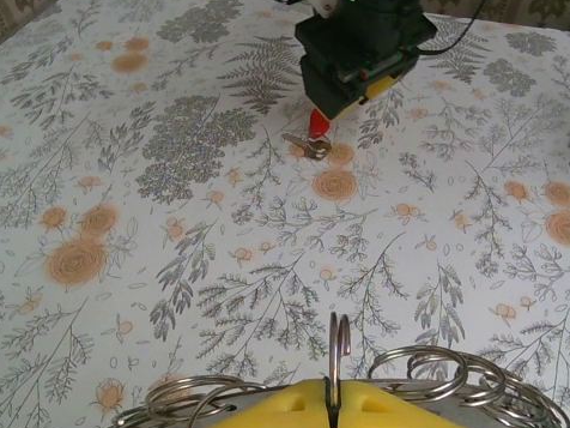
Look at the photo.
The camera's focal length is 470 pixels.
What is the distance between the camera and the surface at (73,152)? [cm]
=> approx. 46.2 centimeters
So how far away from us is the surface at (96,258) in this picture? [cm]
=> approx. 37.7 centimeters
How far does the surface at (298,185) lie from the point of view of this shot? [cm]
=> approx. 41.9 centimeters
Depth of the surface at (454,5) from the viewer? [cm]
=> approx. 65.6 centimeters
